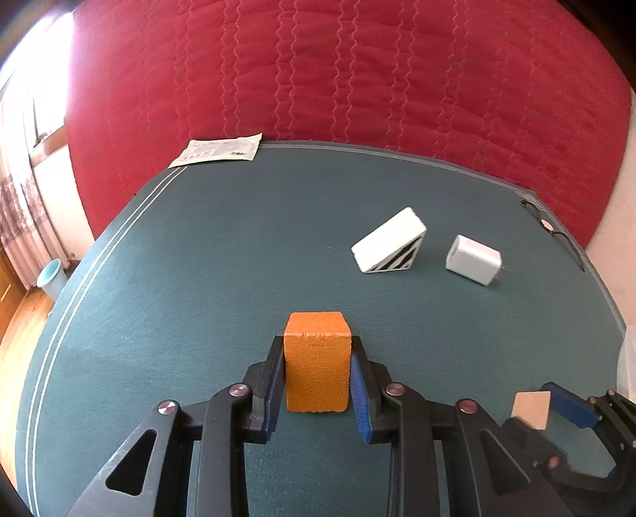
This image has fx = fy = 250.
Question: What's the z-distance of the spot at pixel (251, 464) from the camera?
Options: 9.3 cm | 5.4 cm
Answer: 9.3 cm

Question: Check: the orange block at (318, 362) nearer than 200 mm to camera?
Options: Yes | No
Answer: Yes

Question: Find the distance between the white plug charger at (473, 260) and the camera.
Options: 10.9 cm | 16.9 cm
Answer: 16.9 cm

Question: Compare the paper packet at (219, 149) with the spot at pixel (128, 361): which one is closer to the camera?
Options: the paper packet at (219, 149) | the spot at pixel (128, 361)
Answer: the spot at pixel (128, 361)

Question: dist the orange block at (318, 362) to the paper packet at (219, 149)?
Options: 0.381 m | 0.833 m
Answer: 0.381 m

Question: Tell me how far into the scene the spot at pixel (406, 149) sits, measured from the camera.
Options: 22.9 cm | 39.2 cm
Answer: 39.2 cm

